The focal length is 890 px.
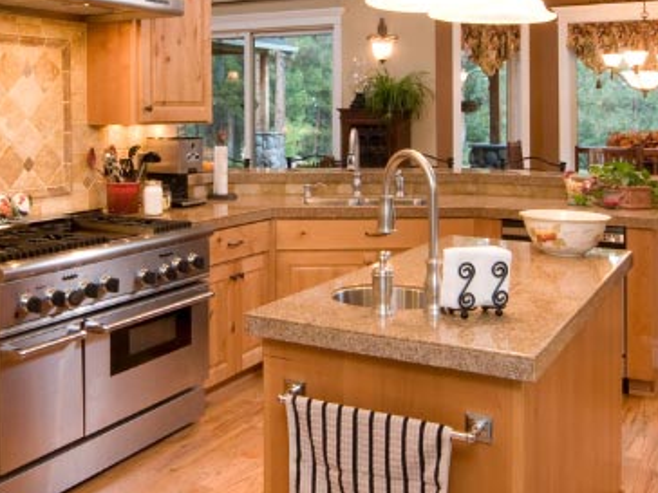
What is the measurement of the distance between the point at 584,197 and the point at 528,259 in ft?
6.18

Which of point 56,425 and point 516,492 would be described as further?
point 56,425

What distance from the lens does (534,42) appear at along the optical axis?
9421 millimetres

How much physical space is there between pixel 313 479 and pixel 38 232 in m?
1.82

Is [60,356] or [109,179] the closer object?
[60,356]

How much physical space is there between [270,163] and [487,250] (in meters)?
8.56

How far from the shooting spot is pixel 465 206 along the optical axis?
4691 millimetres

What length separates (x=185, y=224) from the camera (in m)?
3.72

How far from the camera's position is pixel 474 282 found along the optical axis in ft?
6.94

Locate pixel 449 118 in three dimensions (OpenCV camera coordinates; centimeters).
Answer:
(126, -137, 961)

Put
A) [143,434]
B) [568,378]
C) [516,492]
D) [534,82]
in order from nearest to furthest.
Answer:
[516,492] < [568,378] < [143,434] < [534,82]

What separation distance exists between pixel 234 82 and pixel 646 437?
751cm

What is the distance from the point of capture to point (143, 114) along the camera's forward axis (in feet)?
13.2

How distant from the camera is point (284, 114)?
10.5 meters

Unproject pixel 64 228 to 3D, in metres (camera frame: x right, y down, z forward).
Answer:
(-1.08, -0.07, 3.56)

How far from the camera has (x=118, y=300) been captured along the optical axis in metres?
3.28

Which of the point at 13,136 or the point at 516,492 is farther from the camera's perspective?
the point at 13,136

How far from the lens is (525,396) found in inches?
75.2

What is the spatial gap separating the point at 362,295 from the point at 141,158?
2154 mm

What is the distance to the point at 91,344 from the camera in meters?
3.17

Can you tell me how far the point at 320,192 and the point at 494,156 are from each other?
3.47 metres

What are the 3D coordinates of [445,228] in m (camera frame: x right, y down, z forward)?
(0.59, -0.10, 4.73)

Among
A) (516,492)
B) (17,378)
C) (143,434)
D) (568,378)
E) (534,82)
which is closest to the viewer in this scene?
(516,492)
